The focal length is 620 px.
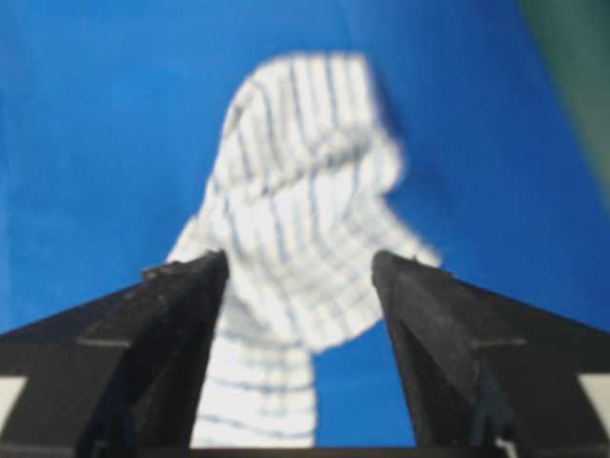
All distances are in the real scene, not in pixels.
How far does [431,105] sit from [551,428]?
1.318ft

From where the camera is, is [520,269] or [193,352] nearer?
[193,352]

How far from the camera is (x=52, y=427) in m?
0.08

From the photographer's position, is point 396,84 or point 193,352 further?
point 396,84

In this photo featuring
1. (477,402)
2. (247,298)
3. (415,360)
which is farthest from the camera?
(247,298)

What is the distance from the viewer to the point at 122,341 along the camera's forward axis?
0.294 ft

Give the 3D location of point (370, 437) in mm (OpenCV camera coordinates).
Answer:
(40, 115, 357)

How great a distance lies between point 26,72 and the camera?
44.1cm

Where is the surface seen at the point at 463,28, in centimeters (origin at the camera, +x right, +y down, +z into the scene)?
(12.8, -16.5, 48.8)

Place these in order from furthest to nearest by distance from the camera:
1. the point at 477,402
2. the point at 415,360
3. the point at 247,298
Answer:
the point at 247,298
the point at 415,360
the point at 477,402

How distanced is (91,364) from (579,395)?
0.206 feet

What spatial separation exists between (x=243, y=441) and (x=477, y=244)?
196mm

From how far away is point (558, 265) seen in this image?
0.41 m

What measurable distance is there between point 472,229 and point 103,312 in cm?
34.8

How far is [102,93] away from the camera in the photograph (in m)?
0.44

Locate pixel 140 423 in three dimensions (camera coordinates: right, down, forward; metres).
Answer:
(-0.030, 0.035, 0.116)

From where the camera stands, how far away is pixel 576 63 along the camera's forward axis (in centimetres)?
45.0

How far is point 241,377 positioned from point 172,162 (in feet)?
0.50

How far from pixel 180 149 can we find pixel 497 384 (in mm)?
369

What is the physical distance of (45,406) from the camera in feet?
0.25

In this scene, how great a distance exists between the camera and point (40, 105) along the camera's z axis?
1.415 ft

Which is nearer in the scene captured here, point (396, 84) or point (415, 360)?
point (415, 360)

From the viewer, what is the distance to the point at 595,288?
15.92 inches
